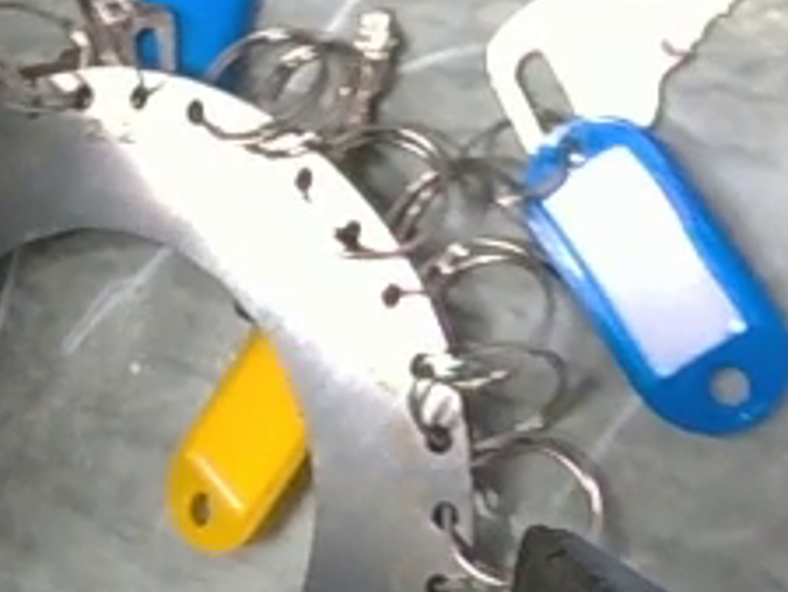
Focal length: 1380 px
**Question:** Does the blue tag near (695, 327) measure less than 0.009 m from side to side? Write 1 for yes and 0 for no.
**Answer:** 0

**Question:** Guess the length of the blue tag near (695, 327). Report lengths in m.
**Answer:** 0.048 m

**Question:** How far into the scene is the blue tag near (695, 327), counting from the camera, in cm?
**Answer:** 18.9 cm

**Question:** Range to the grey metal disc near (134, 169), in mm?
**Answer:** 230 mm

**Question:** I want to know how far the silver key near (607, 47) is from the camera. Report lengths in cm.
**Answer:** 19.7 cm

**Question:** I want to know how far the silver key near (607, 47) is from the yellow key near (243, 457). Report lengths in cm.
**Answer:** 8.5 cm

